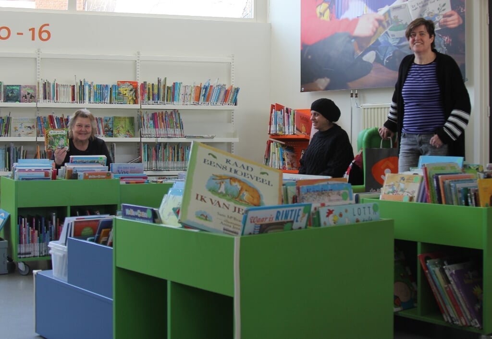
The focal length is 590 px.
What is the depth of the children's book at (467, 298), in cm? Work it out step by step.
Opposite edges: (454, 264), (481, 328)
Physical size ≈ 29.9 cm
Size in pixels = sqrt((481 - 454)^2 + (328 - 264)^2) = 69 px
Depth = focal length * physical size / size in pixels = 590 * 29.9 / 69 = 255.7 cm
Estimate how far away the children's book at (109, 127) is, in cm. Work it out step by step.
Opposite edges: (108, 116), (108, 137)
Physical size ≈ 22.2 cm
Size in pixels = 137 - 116 = 21 px
Depth = focal length * physical size / size in pixels = 590 * 22.2 / 21 = 623.7 cm
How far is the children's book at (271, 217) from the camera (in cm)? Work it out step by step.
Opposite edges: (242, 222), (310, 215)
Physical size ≈ 20.0 cm
Size in pixels = sqrt((310 - 242)^2 + (222 - 215)^2) = 68 px
Depth = focal length * physical size / size in pixels = 590 * 20.0 / 68 = 173.5 cm
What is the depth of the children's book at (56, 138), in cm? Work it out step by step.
Opposite edges: (44, 140), (68, 140)
Physical size ≈ 18.1 cm
Size in pixels = 68 - 44 = 24 px
Depth = focal length * physical size / size in pixels = 590 * 18.1 / 24 = 445.0 cm
